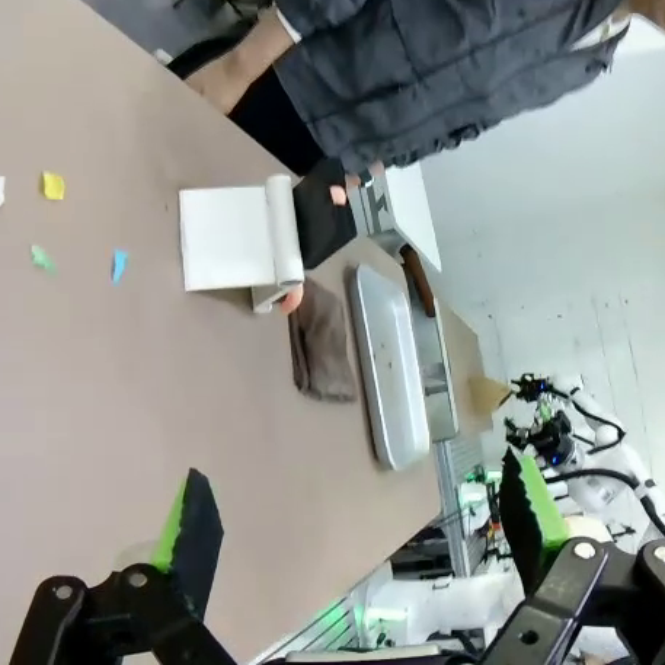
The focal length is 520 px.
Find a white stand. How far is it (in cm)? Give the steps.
Location: (240, 243)
Opposite edges: (182, 256), (297, 240)
Size in the image = sqrt((297 - 182)^2 + (256 - 240)^2) = 116 px
Physical size: about 11.0 cm
Depth = focal length * physical size / size in the image = 520 * 11.0 / 116 = 49.3 cm
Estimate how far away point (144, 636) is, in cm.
8.4
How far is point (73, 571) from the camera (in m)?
0.282
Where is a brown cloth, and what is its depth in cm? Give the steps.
Location: (325, 377)
Opposite edges: (314, 283), (327, 400)
Size in the image = sqrt((327 - 314)^2 + (400 - 283)^2) = 118 px
Physical size: about 16.8 cm
Depth = focal length * physical size / size in the image = 520 * 16.8 / 118 = 74.0 cm
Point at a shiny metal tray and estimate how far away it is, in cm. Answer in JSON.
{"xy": [393, 307], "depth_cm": 112.5}
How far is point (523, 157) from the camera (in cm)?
341.3
